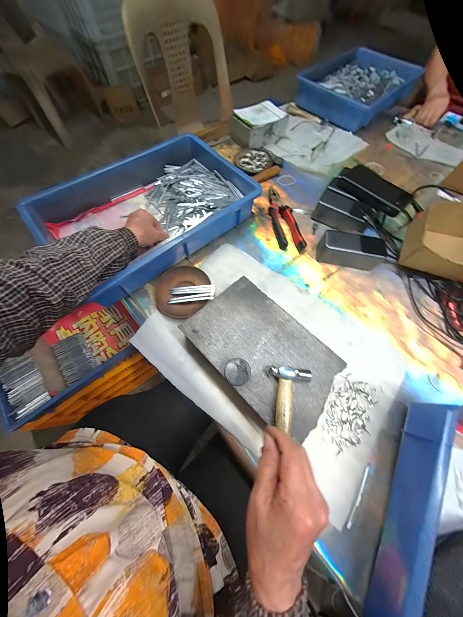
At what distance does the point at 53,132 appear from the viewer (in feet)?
4.577

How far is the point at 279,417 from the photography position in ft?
0.898

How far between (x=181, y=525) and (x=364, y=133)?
3.558 ft

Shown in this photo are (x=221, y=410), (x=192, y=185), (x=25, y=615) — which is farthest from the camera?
(x=192, y=185)

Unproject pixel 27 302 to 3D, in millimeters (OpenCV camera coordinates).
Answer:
(-259, -7, 256)

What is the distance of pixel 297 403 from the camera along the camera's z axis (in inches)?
11.59

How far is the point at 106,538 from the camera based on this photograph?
0.184 metres

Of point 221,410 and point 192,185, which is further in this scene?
point 192,185

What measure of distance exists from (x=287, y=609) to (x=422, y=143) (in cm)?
107.8

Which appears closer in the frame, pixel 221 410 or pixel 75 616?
pixel 75 616

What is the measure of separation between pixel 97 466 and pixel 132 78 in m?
2.267

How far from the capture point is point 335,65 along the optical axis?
75.6cm

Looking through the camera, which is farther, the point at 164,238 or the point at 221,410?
the point at 164,238

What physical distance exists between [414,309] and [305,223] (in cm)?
30.4

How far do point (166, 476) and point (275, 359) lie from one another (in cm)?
25.2

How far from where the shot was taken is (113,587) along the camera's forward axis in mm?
161

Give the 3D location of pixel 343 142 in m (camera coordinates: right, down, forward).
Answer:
(0.355, -0.526, 0.640)

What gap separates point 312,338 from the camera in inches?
13.05

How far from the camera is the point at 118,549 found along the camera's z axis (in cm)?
18.7

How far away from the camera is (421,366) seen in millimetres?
371

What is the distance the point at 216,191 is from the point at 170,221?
0.432 feet

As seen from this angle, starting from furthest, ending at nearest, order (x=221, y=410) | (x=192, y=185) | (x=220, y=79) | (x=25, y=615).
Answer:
(x=220, y=79)
(x=192, y=185)
(x=221, y=410)
(x=25, y=615)

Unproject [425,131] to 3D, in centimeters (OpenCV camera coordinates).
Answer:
(66.3, -60.4, 68.9)
